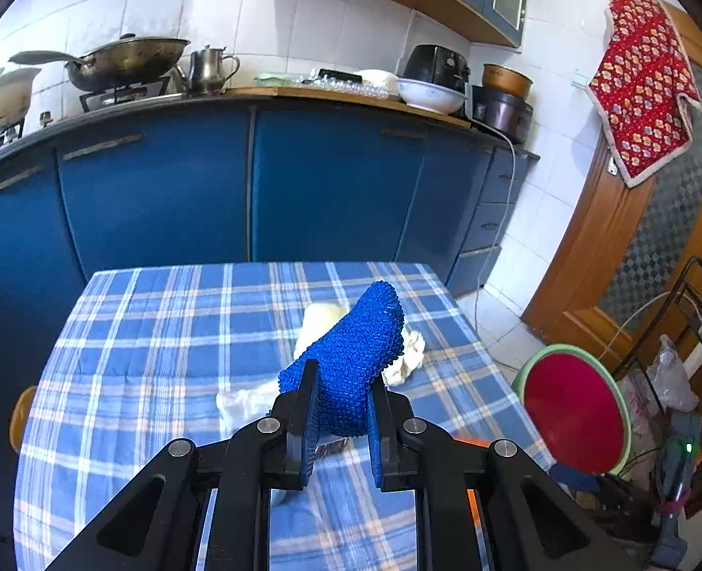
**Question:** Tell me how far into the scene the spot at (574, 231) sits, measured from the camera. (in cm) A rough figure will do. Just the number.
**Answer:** 98

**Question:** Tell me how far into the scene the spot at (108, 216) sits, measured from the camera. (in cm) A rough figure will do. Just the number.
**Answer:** 39

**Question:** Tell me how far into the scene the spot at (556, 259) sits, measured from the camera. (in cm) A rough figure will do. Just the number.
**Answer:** 110

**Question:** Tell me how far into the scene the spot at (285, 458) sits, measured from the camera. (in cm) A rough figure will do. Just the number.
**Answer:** 7

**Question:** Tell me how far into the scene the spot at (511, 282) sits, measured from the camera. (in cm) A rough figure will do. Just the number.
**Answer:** 137

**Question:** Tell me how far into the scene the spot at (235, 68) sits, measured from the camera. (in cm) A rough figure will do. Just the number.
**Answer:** 64

